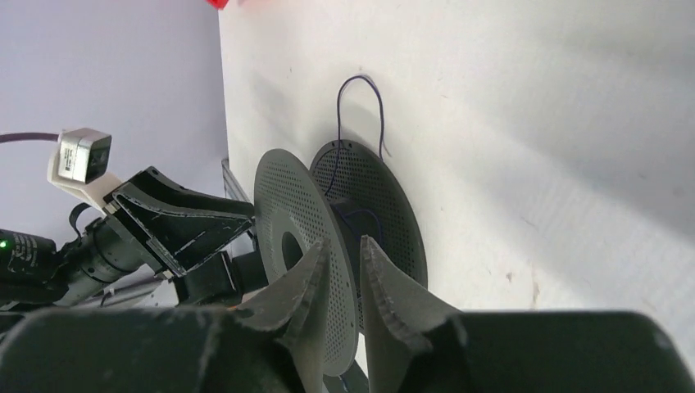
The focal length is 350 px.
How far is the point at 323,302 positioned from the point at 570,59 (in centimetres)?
15.0

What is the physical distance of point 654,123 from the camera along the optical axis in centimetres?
13.5

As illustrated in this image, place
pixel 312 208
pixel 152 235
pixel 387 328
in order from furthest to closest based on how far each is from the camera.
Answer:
pixel 152 235, pixel 312 208, pixel 387 328

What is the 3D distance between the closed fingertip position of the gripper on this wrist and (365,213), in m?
0.166

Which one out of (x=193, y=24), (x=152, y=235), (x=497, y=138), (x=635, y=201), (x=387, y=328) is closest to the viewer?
(x=387, y=328)

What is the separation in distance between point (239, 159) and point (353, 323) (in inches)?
19.26

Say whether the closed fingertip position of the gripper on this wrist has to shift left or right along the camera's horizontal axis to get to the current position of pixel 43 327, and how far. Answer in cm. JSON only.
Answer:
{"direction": "left", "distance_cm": 2.6}

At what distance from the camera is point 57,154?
29.9 cm

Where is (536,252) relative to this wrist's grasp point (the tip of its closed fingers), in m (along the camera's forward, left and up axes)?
(0.037, -0.104, -0.013)

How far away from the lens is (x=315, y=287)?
0.089 metres

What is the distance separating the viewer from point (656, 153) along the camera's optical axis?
0.136m

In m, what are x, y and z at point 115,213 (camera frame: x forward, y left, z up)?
(0.317, 0.207, -0.016)

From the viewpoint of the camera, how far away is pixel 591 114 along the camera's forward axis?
0.152 meters

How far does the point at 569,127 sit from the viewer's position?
16.0cm

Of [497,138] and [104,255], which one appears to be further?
[104,255]

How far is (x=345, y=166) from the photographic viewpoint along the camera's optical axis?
1.074 ft

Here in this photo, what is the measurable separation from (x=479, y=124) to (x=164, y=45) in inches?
24.16

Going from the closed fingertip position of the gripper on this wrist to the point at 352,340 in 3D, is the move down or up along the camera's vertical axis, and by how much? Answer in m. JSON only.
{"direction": "down", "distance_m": 0.080}

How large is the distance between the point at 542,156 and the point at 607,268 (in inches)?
2.35

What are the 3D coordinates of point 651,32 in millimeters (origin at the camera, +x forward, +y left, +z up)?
(131, -115, 61)

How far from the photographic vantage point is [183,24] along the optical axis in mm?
614

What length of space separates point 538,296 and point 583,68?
0.388ft

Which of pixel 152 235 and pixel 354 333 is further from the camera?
pixel 152 235

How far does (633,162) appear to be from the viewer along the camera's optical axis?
0.468 ft

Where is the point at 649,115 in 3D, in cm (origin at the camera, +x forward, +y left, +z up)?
(13.5, -11.9, 3.1)

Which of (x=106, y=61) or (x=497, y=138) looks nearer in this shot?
(x=497, y=138)

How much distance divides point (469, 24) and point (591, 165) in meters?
0.099
